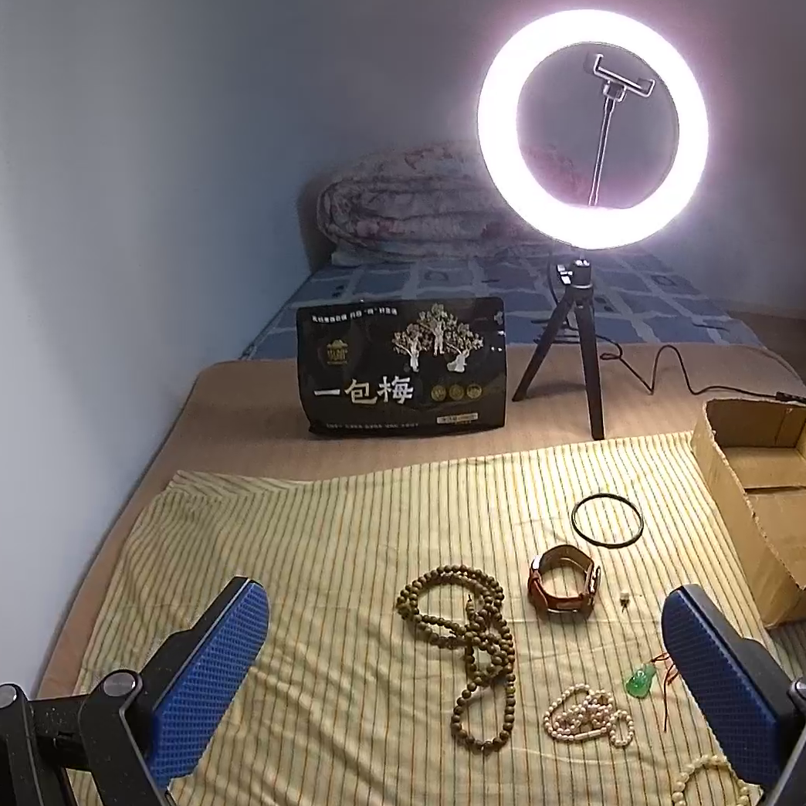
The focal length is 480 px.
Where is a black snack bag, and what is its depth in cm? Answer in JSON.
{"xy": [391, 367], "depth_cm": 52.2}
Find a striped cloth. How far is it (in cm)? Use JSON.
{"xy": [332, 797], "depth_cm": 24.0}
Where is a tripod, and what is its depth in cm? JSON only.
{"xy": [576, 277], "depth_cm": 48.6}
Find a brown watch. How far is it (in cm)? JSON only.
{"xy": [559, 556], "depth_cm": 39.2}
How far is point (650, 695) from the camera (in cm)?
29.0
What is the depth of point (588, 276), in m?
0.489
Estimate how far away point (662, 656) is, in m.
0.313
